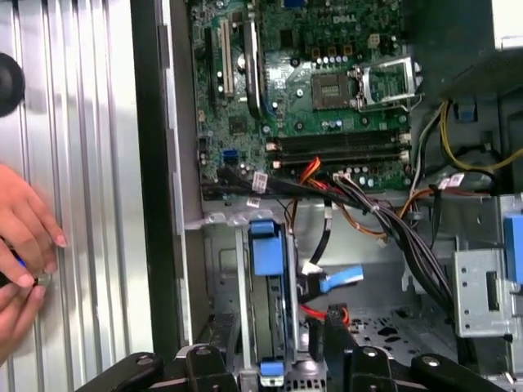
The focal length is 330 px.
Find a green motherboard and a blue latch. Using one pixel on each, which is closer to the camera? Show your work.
Green motherboard: at (279, 86), depth ~ 37.8 cm
Blue latch: at (265, 234), depth ~ 24.3 cm
Compare the depths: 24.3 < 37.8
Closer to the camera: blue latch
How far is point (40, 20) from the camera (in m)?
0.414
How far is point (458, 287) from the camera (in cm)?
22.8
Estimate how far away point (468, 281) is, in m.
0.227
